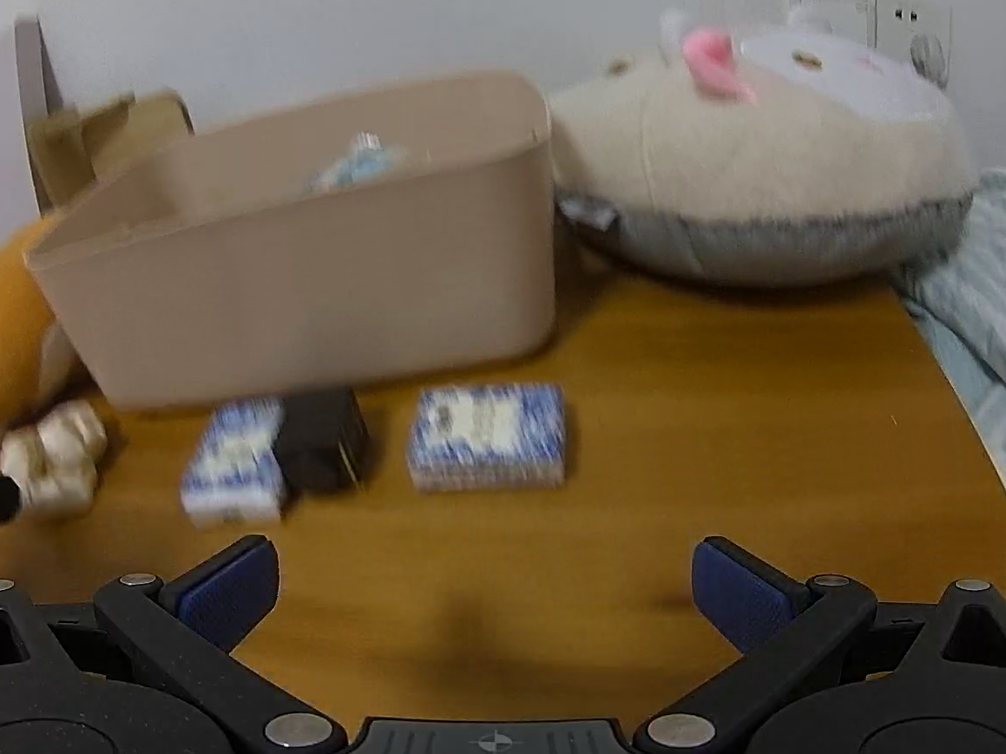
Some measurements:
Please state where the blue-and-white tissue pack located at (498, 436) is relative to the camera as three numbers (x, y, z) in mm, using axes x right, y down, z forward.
(3, 18, 268)
